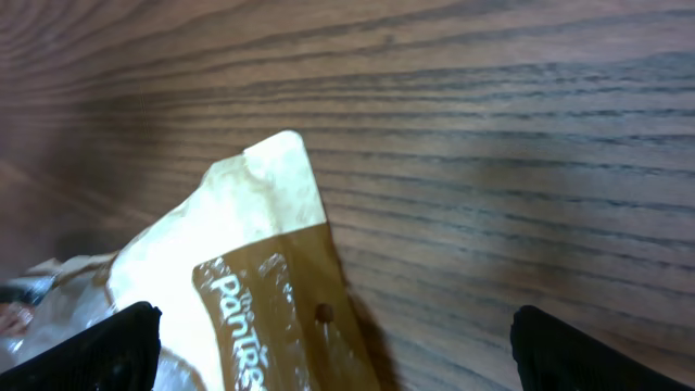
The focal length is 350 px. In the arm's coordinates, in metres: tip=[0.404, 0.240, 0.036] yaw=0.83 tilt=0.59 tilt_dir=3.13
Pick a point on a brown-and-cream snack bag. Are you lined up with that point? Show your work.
Brown-and-cream snack bag: pixel (230, 264)
Where the gripper would land: (390, 285)
Error right in the picture ≈ -0.060 m
Error up in the picture ≈ 0.006 m
Picture right, in the arm's axes = (cos(yaw), sin(yaw)) = (cos(0.83), sin(0.83)) = (0.675, 0.738)
Picture up, in the arm's axes = (-sin(yaw), cos(yaw)) = (-0.738, 0.675)
Move = error right × picture right + error up × picture up = -0.060 × (0.675, 0.738) + 0.006 × (-0.738, 0.675) = (-0.045, -0.040) m
Goal = tip + move = (0.404, 0.240) + (-0.045, -0.040) = (0.359, 0.200) m
Distance to move = √((-0.045)² + (-0.040)²) = 0.060 m
Lined up (within 0.02 m)? 0.060 ≥ 0.02, so no
